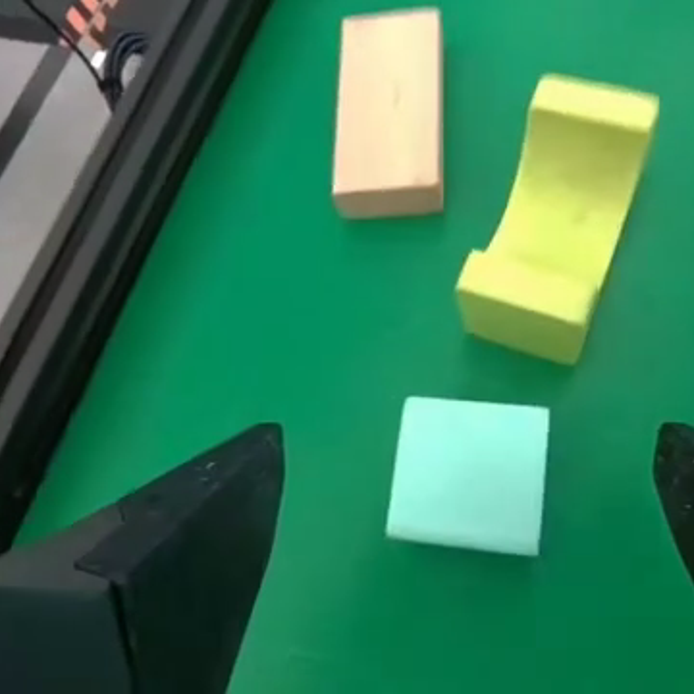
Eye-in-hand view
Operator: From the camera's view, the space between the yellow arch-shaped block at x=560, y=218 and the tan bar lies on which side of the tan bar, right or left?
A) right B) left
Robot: A
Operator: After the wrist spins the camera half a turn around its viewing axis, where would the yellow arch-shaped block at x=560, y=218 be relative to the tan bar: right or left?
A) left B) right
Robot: A
